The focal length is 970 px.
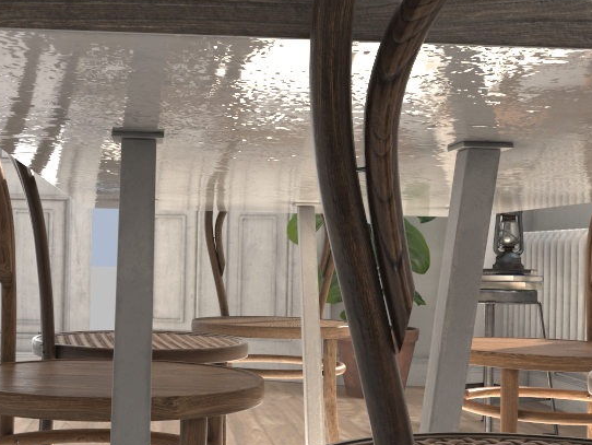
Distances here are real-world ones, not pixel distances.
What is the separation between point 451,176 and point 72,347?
0.75 m

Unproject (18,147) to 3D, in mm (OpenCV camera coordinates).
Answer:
(-340, -93, 1164)

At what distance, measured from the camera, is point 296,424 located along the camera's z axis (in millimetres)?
3604

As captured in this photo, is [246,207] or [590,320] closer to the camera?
[590,320]

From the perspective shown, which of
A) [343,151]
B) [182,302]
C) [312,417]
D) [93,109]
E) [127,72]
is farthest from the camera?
[182,302]

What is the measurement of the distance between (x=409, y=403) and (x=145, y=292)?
11.2ft

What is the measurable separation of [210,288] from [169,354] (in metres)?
3.22

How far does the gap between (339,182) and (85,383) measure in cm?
80

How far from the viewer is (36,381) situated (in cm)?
127

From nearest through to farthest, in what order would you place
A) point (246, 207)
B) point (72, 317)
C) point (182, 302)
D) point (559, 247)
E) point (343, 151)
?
point (343, 151), point (246, 207), point (559, 247), point (72, 317), point (182, 302)

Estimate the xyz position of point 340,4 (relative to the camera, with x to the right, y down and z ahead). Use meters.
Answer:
(0.02, -0.12, 0.55)

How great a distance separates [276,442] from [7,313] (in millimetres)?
1898

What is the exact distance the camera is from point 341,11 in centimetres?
55

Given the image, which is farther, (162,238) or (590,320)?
(162,238)

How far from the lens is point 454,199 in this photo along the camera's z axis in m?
1.10

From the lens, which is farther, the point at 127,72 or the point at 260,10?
the point at 127,72

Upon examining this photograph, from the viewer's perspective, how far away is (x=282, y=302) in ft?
16.0

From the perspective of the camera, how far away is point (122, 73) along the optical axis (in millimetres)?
684

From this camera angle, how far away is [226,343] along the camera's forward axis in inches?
76.4

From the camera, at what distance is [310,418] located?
2087 mm

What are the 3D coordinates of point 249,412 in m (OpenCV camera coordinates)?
(-0.19, 0.76, 3.84)

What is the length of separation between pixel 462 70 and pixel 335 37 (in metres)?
0.15

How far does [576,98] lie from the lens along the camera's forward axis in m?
0.78
